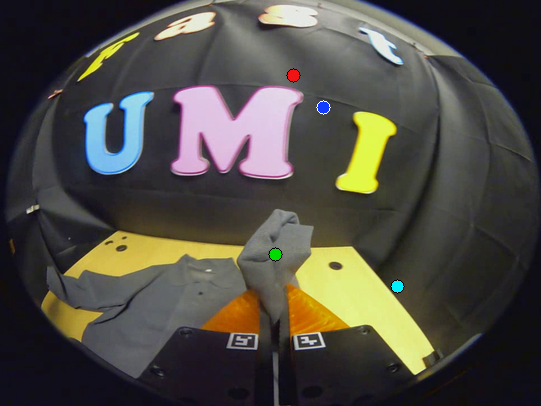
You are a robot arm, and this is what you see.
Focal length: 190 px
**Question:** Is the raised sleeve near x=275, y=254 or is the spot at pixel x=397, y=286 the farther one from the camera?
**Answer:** spot at pixel x=397, y=286

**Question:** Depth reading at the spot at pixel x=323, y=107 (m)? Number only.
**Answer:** 0.429

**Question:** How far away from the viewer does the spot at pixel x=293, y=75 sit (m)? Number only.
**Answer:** 0.382

